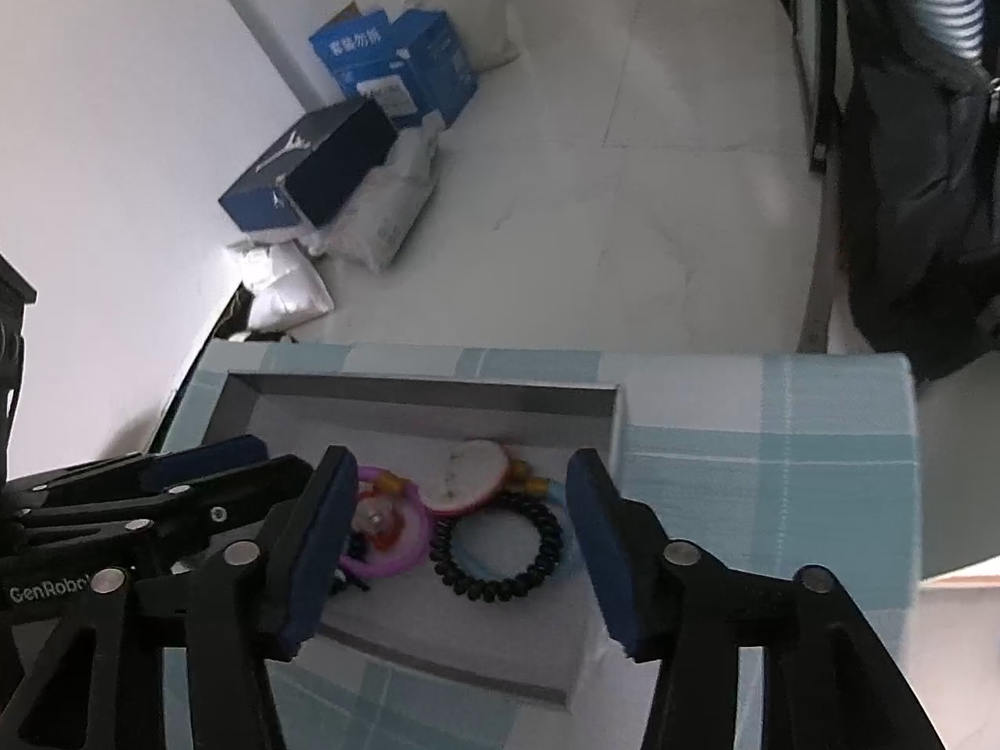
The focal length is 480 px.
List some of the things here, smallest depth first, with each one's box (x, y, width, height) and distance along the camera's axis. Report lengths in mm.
- gray box: [204, 374, 419, 332], 152 mm
- black coiled hair tie: [430, 491, 133, 111], 161 mm
- purple hair tie: [339, 465, 92, 115], 185 mm
- blue cardboard box: [219, 97, 178, 147], 845 mm
- white plastic bag: [323, 127, 115, 146], 904 mm
- white plastic bag: [242, 243, 92, 89], 949 mm
- blue cardboard box: [309, 10, 168, 118], 1058 mm

